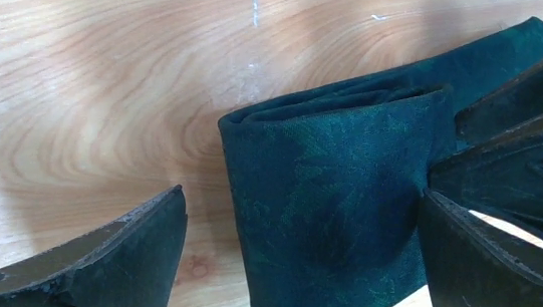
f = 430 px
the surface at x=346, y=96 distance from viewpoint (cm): 15.8
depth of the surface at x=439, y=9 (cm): 19.2
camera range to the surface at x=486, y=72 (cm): 19.0
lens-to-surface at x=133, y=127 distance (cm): 15.2
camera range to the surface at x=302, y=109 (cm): 15.4
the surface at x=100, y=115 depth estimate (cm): 14.8
